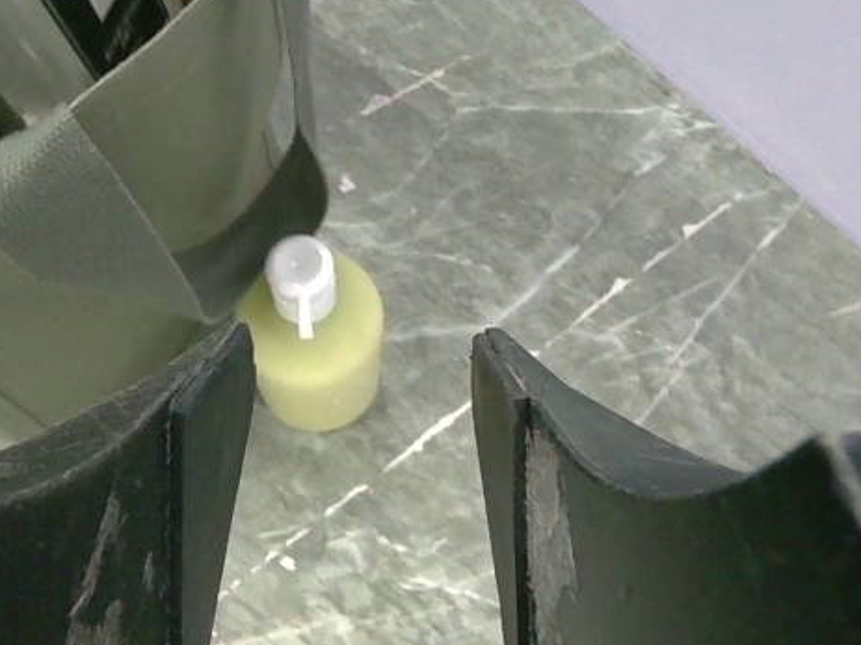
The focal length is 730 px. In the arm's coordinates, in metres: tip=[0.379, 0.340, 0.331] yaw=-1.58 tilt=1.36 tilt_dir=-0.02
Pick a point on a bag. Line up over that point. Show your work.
Bag: pixel (34, 266)
Where the gripper would land: (371, 527)
Gap right in the picture ≈ -0.107 m
Gap up in the picture ≈ 0.048 m
Picture right, in the arm's axes = (cos(yaw), sin(yaw)) = (cos(-1.58), sin(-1.58)) = (-0.009, -1.000)
Picture up, in the arm's axes = (-sin(yaw), cos(yaw)) = (1.000, -0.009)
Move = gap right × picture right + gap up × picture up = -0.107 × (-0.009, -1.000) + 0.048 × (1.000, -0.009) = (0.049, 0.107) m
New position = tip + move = (0.379, 0.340) + (0.049, 0.107) = (0.428, 0.447) m
Length of the move = √(0.049² + 0.107²) = 0.118 m
Lined up before the move (within 0.02 m)? 0.118 ≥ 0.02, so no
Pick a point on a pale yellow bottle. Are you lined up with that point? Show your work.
Pale yellow bottle: pixel (311, 313)
Where the gripper would land: (371, 527)
Gap right in the picture ≈ -0.029 m
Gap up in the picture ≈ 0.075 m
Picture right, in the arm's axes = (cos(yaw), sin(yaw)) = (cos(-1.58), sin(-1.58)) = (-0.009, -1.000)
Picture up, in the arm's axes = (-sin(yaw), cos(yaw)) = (1.000, -0.009)
Move = gap right × picture right + gap up × picture up = -0.029 × (-0.009, -1.000) + 0.075 × (1.000, -0.009) = (0.075, 0.028) m
New position = tip + move = (0.379, 0.340) + (0.075, 0.028) = (0.454, 0.368) m
Length of the move = √(0.075² + 0.028²) = 0.080 m
Lined up (within 0.02 m)? 0.080 ≥ 0.02, so no
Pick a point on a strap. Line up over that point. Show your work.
Strap: pixel (43, 192)
Where the gripper would land: (371, 527)
Gap right in the picture ≈ -0.098 m
Gap up in the picture ≈ 0.060 m
Picture right, in the arm's axes = (cos(yaw), sin(yaw)) = (cos(-1.58), sin(-1.58)) = (-0.009, -1.000)
Picture up, in the arm's axes = (-sin(yaw), cos(yaw)) = (1.000, -0.009)
Move = gap right × picture right + gap up × picture up = -0.098 × (-0.009, -1.000) + 0.060 × (1.000, -0.009) = (0.061, 0.097) m
New position = tip + move = (0.379, 0.340) + (0.061, 0.097) = (0.440, 0.437) m
Length of the move = √(0.061² + 0.097²) = 0.115 m
Lined up before the move (within 0.02 m)? 0.115 ≥ 0.02, so no
